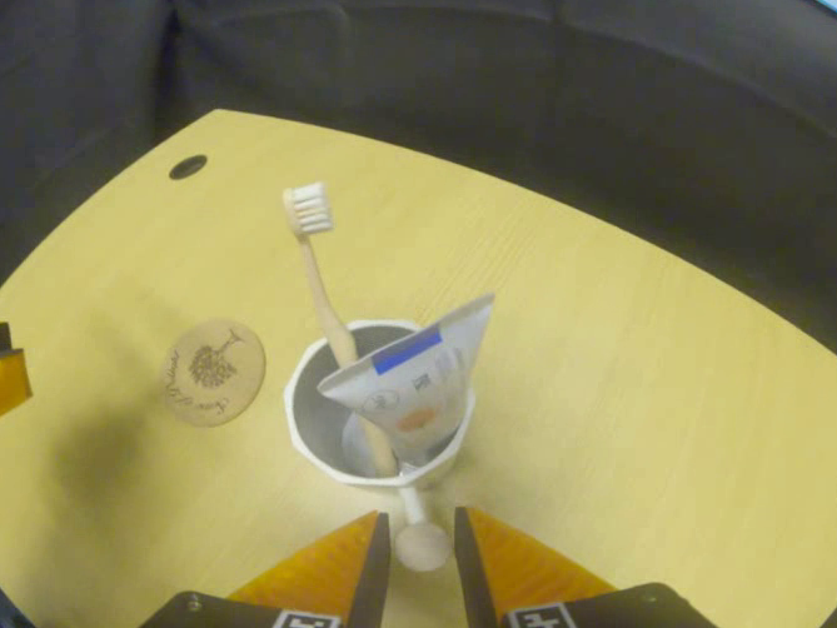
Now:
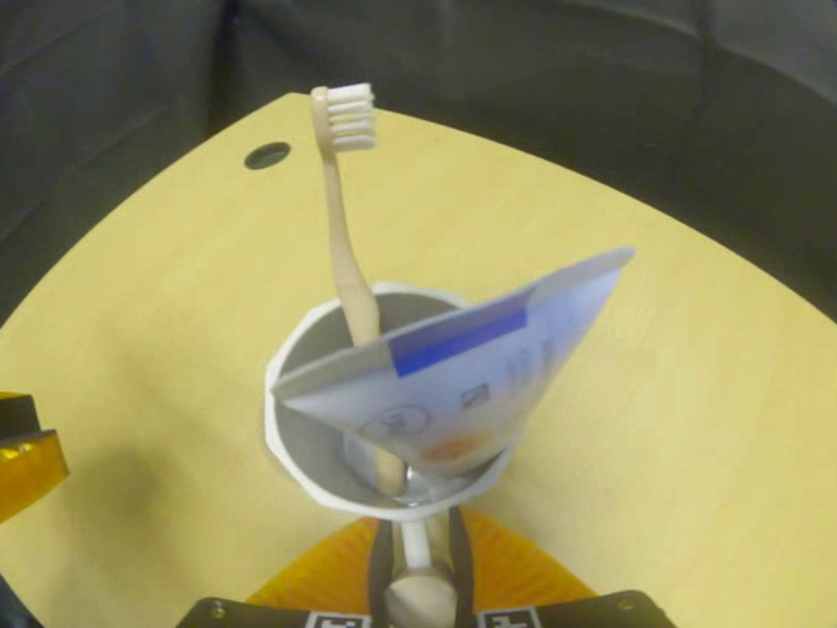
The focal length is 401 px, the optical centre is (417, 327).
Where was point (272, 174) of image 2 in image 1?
[192, 183]
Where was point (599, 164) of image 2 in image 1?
[481, 154]
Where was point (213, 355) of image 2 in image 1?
[136, 329]
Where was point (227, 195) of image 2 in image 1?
[164, 201]
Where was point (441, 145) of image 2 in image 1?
[330, 149]
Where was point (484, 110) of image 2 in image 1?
[380, 115]
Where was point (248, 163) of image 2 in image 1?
[175, 174]
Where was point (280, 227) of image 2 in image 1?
[193, 226]
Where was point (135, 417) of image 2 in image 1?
[79, 381]
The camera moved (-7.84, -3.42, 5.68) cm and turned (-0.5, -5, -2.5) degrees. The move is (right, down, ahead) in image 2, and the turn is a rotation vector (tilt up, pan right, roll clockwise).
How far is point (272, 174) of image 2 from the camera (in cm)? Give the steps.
Match in image 1: (192, 183)
Lens distortion: too large to triangulate
Depth by eye ≈ 36.2 cm
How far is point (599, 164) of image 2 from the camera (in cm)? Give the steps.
Match in image 1: (481, 154)
Lens distortion: too large to triangulate
Depth by eye ≈ 39.0 cm
